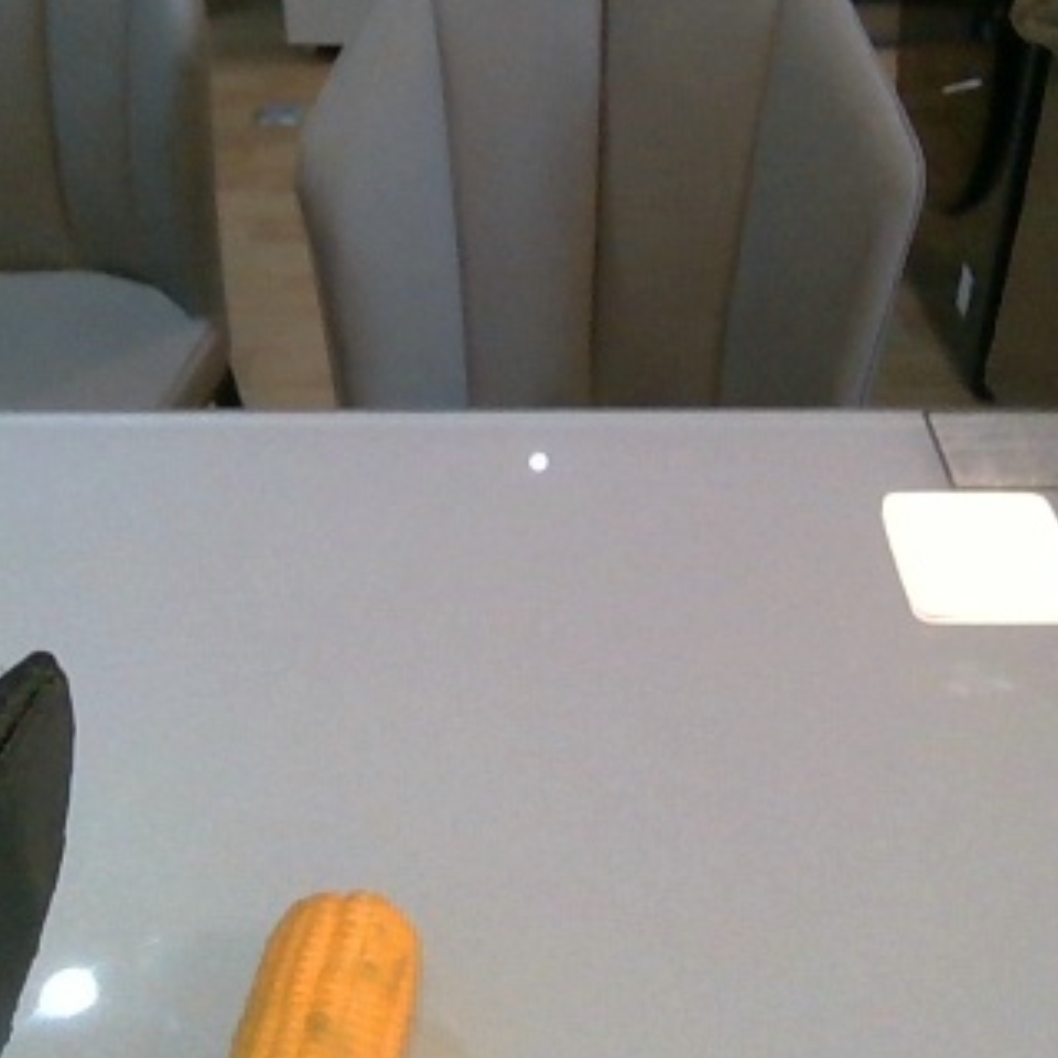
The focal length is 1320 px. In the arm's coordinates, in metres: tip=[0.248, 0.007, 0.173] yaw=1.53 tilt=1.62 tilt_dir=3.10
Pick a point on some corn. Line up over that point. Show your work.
Corn: pixel (312, 1046)
Going straight down, the gripper lands: below the image
Gap right in the image ≈ -0.072 m
Gap up in the image ≈ 0.174 m
Image right, in the arm's axes = (cos(yaw), sin(yaw)) = (cos(1.53), sin(1.53)) = (0.041, 0.999)
Image up, in the arm's axes = (-sin(yaw), cos(yaw)) = (-0.999, 0.041)
Move = gap right · image right + gap up · image up = -0.072 · (0.041, 0.999) + 0.174 · (-0.999, 0.041) = (-0.177, -0.065) m
New position = tip + move = (0.248, 0.007) + (-0.177, -0.065) = (0.071, -0.058) m
Length of the move = √((-0.177)² + (-0.065)²) = 0.189 m
Lined up already (within 0.02 m)? 0.189 ≥ 0.02, so no
